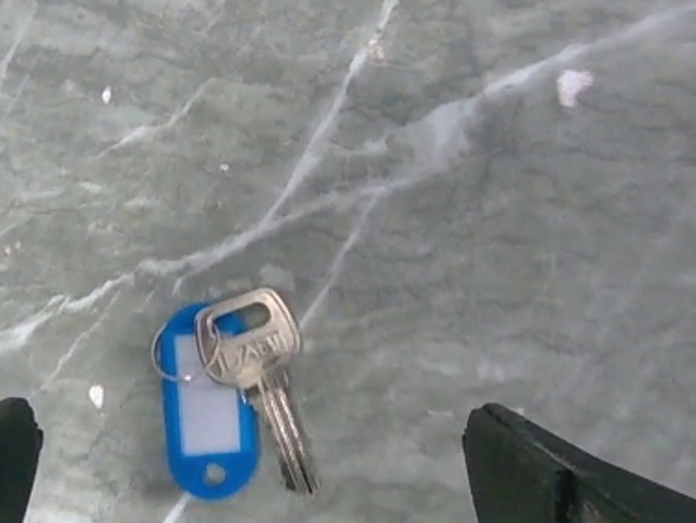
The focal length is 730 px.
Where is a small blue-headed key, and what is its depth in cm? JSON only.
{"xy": [211, 422], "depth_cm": 18.2}
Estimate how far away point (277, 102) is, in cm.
18.0
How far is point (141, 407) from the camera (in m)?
0.18
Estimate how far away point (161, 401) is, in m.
0.18
